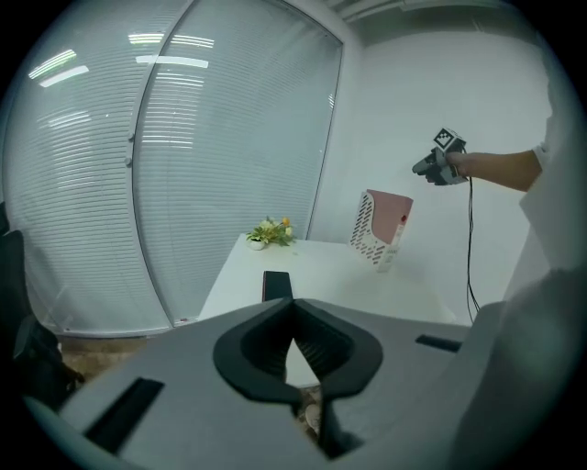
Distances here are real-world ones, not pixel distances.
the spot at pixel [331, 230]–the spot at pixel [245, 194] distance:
80.0cm
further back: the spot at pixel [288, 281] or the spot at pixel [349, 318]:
the spot at pixel [288, 281]
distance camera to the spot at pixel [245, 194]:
72.0cm
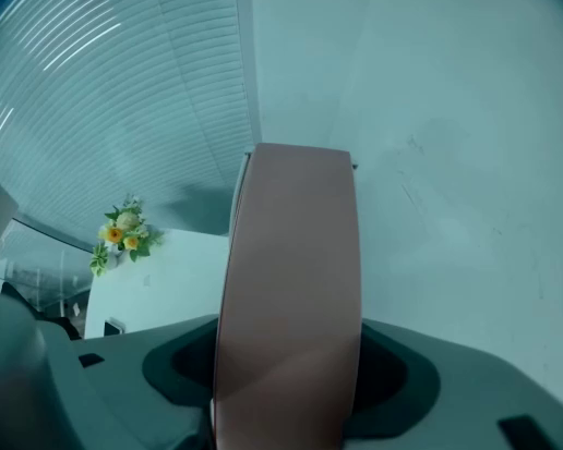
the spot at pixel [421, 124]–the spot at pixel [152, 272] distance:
72.2cm
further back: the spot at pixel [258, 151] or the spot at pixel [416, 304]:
the spot at pixel [416, 304]
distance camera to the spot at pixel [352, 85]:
35.9cm
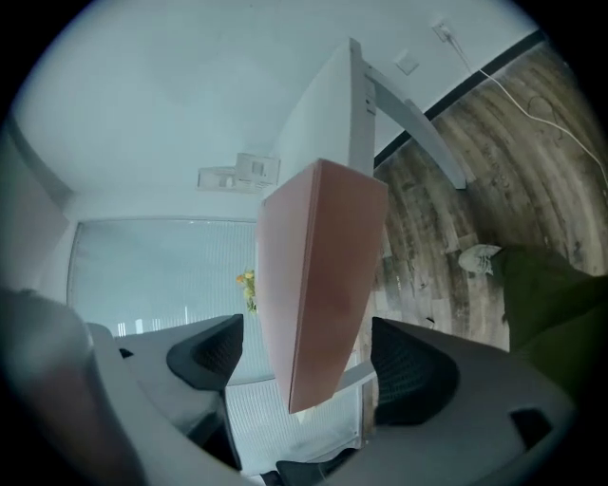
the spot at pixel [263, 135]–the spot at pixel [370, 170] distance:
70.4cm
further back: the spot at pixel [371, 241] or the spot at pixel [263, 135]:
the spot at pixel [263, 135]
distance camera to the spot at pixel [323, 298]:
8.0cm
